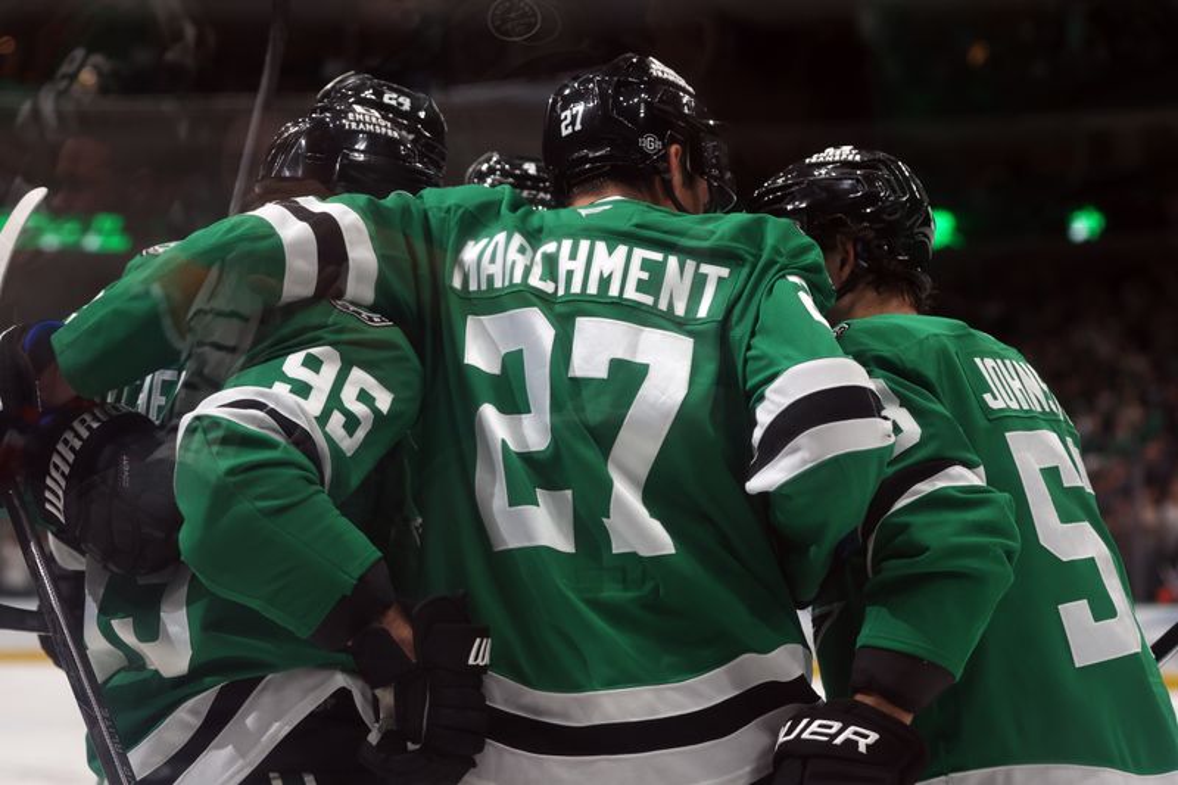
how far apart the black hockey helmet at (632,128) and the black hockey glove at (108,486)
0.87 m
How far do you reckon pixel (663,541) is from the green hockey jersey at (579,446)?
0.16 m
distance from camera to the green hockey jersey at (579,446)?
2.60 m
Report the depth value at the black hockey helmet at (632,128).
2.81 m
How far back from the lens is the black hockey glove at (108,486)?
2.48 m
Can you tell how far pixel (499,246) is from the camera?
2.68 m
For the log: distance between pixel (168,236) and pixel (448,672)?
0.63 m
